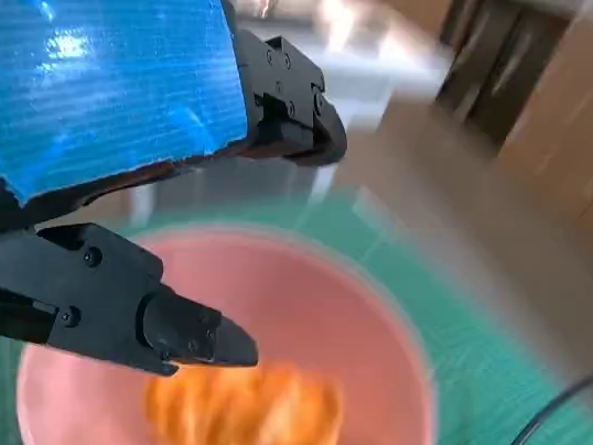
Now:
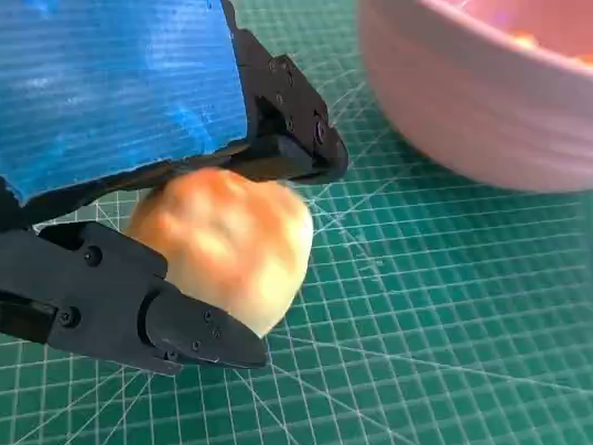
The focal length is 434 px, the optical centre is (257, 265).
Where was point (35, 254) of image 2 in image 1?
on the gripper
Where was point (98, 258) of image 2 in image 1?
on the gripper
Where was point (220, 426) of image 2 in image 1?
out of view
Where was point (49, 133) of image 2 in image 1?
on the gripper
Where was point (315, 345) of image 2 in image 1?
out of view
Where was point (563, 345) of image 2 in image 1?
out of view
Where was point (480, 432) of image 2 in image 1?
out of view
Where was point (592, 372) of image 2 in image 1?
out of view
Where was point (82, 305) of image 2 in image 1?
on the gripper
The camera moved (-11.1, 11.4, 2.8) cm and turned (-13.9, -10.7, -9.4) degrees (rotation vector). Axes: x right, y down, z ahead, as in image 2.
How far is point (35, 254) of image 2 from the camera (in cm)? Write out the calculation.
Match in image 1: it moves with the camera, so can't triangulate
Depth by eye ≈ 7.0 cm
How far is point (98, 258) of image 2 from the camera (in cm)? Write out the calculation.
Match in image 1: it moves with the camera, so can't triangulate
Depth by eye ≈ 8.1 cm
